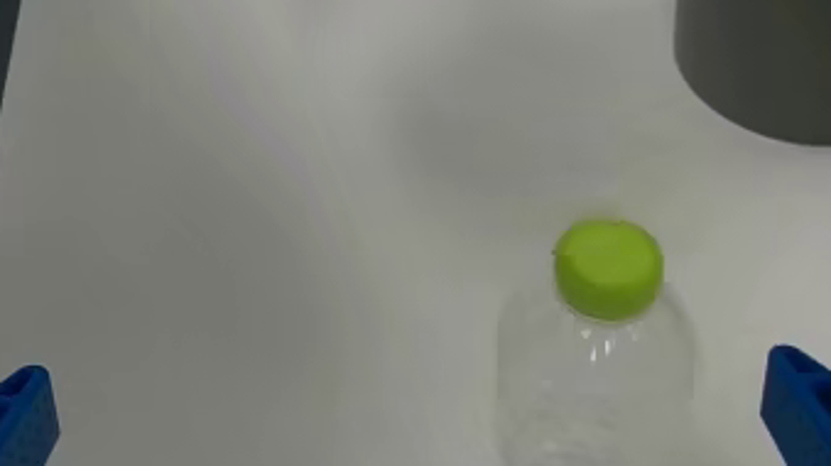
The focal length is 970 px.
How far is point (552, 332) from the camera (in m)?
0.289
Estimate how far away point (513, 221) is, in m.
0.541
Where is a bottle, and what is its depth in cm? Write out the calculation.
Position in the image: (594, 383)
Edges: (498, 407), (687, 407)
Size in the image = 687 - 498 = 189 px
True size ~ 6.0 cm
Depth = focal length * true size / size in the image = 970 * 6.0 / 189 = 30.8 cm
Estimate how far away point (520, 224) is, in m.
0.540
